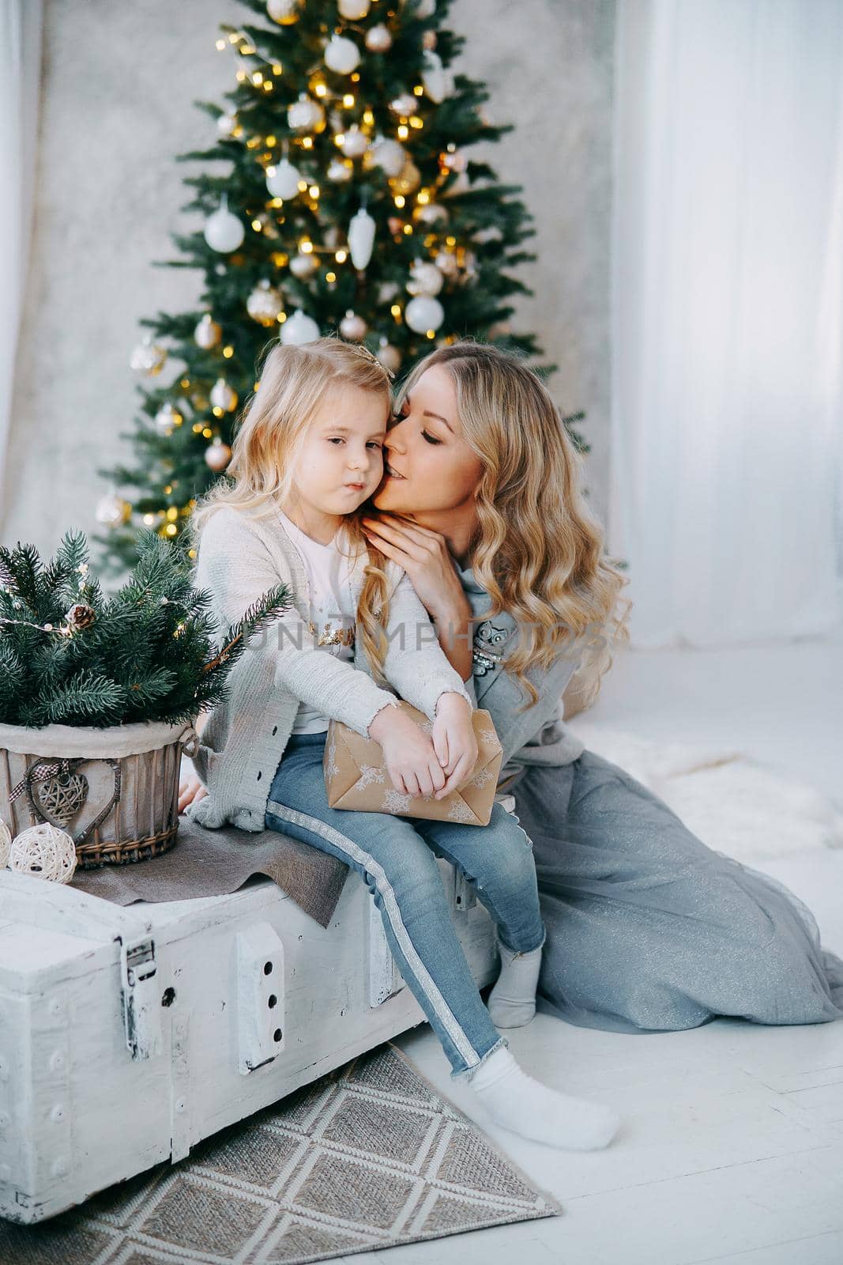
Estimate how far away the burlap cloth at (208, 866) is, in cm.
139.7
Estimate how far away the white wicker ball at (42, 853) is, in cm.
126.8
